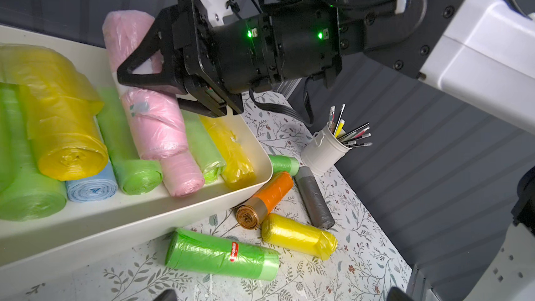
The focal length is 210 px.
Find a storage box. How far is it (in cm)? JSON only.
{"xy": [65, 233], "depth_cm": 21.8}
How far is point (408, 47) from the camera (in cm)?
14.6
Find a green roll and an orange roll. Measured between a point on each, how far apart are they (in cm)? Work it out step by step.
Green roll: pixel (197, 252), depth ≈ 25.0 cm
Orange roll: pixel (253, 210), depth ≈ 33.4 cm
Offset across the image ≈ 6.7 cm
Depth offset = 33.4 - 25.0 = 8.4 cm
Total distance = √(offset across the image² + depth offset²) = √(6.7² + 8.4²) = 10.7 cm
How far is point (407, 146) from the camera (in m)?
0.61
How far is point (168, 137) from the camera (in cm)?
21.2
